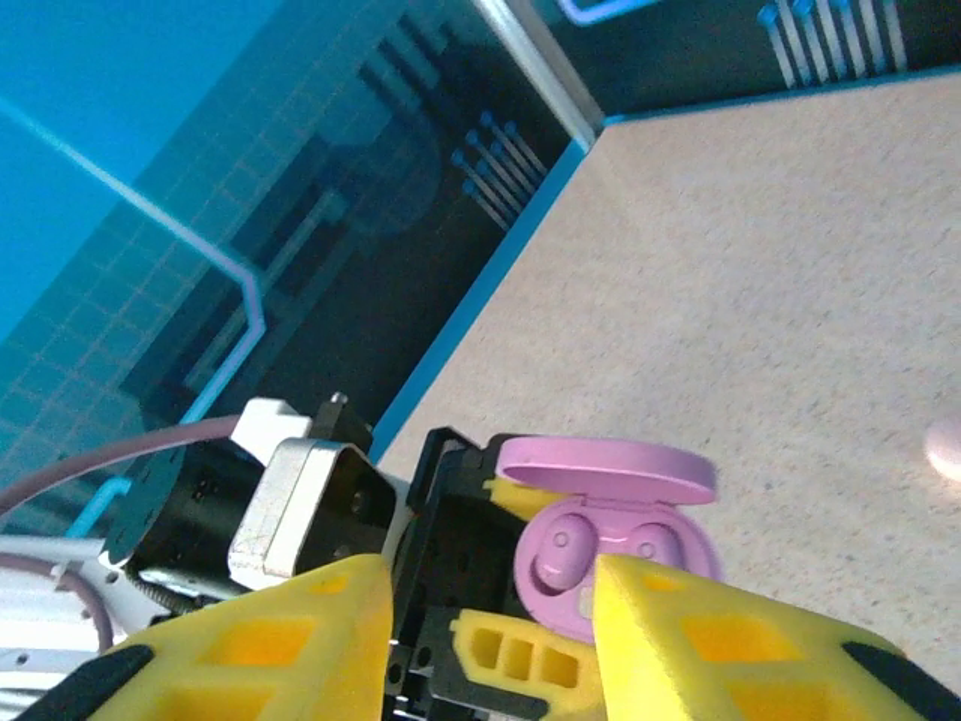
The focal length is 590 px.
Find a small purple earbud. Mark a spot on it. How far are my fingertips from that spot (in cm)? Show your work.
Where the fingertips would meet: pixel (491, 584), depth ≈ 9.3 cm
Small purple earbud: pixel (568, 547), depth ≈ 16.7 cm
Ahead = object depth - fingertip depth = 16.7 - 9.3 = 7.4 cm
Right of the fingertips ≈ 2.3 cm
Down from the fingertips ≈ 1.7 cm
Straight-line distance = √(ahead² + right² + down²) = √(7.4² + 2.3² + 1.7²) = 7.9 cm
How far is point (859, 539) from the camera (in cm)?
37.8
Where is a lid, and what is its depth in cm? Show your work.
Pixel: (592, 466)
Opposite edges: (497, 460), (716, 477)
Size in pixels = √((716 - 497)² + (477 - 460)²) = 220 px
True size ≈ 5.7 cm
Depth = focal length · true size / size in pixels = 590 · 5.7 / 220 = 15.3 cm
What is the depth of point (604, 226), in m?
0.741
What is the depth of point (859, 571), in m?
0.368
